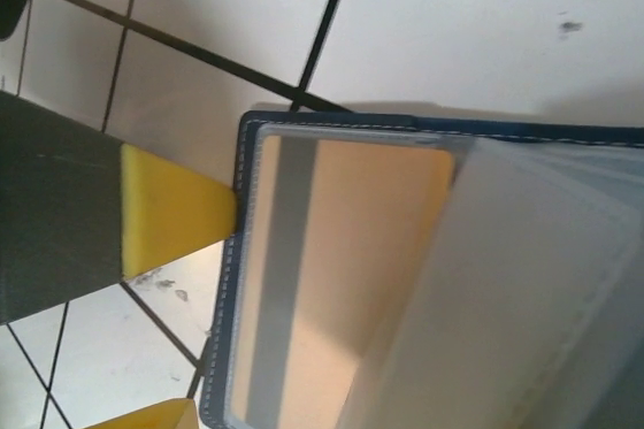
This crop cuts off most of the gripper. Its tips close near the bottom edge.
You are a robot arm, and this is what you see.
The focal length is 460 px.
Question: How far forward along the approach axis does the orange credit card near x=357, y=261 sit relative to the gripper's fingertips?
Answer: Roughly 28 mm

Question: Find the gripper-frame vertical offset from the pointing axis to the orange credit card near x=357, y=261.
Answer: Up: 22 mm

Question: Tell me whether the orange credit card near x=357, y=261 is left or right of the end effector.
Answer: Right

